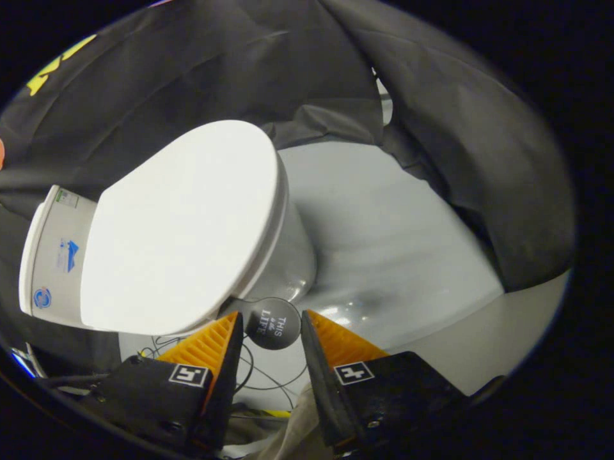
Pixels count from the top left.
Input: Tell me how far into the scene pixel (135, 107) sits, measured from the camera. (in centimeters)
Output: 43.9 cm
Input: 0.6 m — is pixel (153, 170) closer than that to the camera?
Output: yes
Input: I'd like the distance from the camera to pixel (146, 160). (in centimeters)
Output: 72.8 cm
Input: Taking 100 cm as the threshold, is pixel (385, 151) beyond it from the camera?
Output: no
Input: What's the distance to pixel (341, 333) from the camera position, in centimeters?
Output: 11.2 cm
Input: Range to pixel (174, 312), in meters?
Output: 0.135 m
